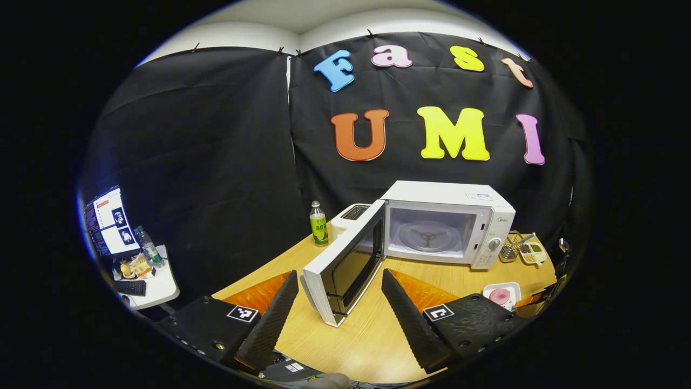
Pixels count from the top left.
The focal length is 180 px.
### Farther one, the microwave door at (345, 264) or the spot at (385, 167)?
the spot at (385, 167)

### What is the Euclidean distance between the toaster at (351, 215) and the bottle at (319, 223)?
13.0 cm

### What's the camera depth reading for the bottle at (319, 223)?
63.0 cm

### Quick one: depth of the turntable at (428, 236)?
56.1 cm

### what's the real distance the turntable at (428, 236) to the microwave door at (345, 264)
39.9 cm

### Depth reading at the spot at (342, 229)?
52.8 cm

